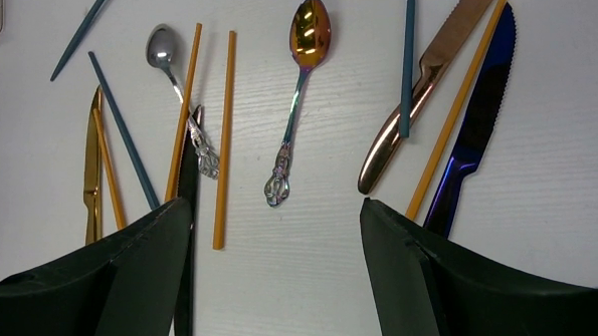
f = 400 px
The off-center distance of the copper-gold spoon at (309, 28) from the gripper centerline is 2.6 centimeters right.
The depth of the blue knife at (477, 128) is 26.2 centimeters.
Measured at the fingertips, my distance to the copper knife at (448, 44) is 20.1 centimeters.
